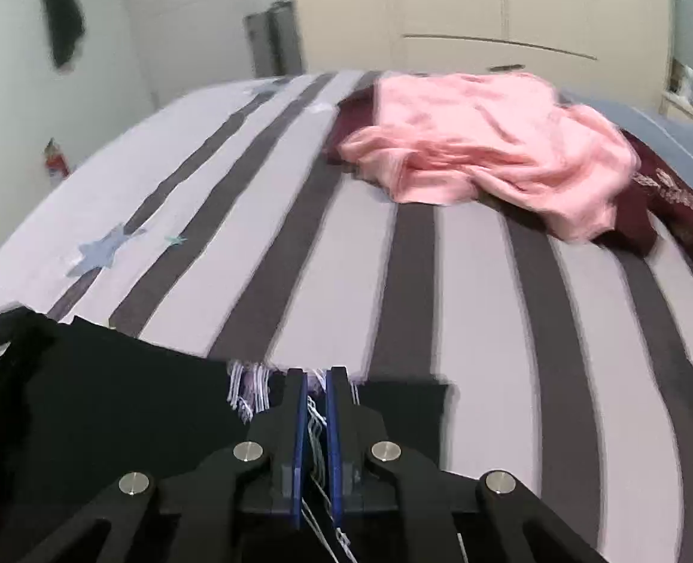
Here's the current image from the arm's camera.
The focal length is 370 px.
1. Report the depth difference of the spot at 341,219 with respect to the spot at 301,404. Use cm. Leave out the unit.
22.7
2. With the spot at 92,532 as zero, what's the depth of the spot at 137,176 (cm)? Leave out the unit.
41.1
3. Where along the depth axis is the spot at 270,47, counting from the camera (cm)? Leave out the unit.
134.8
4. distance the spot at 137,176 and the spot at 92,532
Use cm. Leave out the unit.
52.3
5. From where this photo was taken, how far away is the spot at 534,246 (cm)? Leave out the unit.
27.4
6. How far is the spot at 341,219 located from the spot at 348,362 (cm)? Leave out the unit.
15.0
